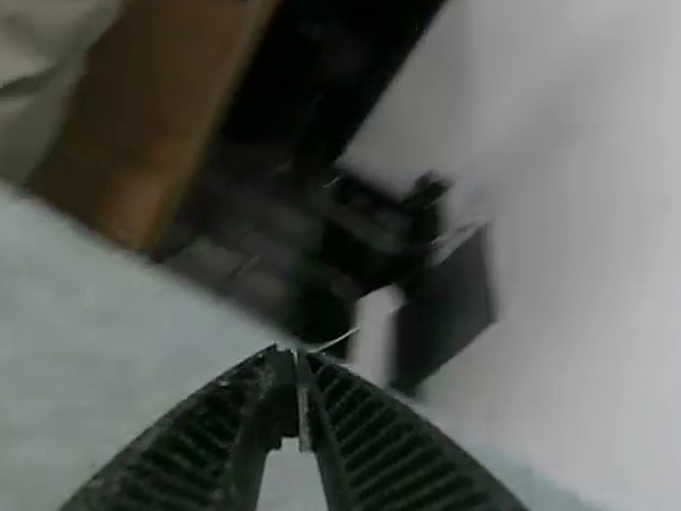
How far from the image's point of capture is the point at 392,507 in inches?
3.54

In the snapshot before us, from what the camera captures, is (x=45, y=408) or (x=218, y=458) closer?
(x=218, y=458)

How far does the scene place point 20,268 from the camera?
0.367m

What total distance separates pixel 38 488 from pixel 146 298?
0.116 meters

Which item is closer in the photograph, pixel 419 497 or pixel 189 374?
pixel 419 497

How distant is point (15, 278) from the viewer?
362 mm

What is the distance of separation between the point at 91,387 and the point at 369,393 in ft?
0.866

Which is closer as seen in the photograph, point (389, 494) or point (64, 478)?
point (389, 494)

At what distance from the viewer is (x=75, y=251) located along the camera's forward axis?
0.385 meters

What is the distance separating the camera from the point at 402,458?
0.099 metres

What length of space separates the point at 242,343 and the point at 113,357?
0.071m

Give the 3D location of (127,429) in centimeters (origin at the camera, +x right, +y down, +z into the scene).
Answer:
(-10.7, 8.8, 33.1)

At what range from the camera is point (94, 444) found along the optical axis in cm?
32.2

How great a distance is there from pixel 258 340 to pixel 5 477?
144 millimetres

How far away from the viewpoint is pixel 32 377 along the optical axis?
332 millimetres

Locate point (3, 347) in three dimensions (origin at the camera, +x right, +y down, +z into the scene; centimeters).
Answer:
(-17.3, 4.7, 33.7)

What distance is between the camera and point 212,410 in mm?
107

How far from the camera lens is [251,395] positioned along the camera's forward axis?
0.115m

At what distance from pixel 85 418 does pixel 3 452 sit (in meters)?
0.038

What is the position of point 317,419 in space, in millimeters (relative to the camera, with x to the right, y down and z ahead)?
(-4, 29, 114)

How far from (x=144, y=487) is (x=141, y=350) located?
0.920 ft
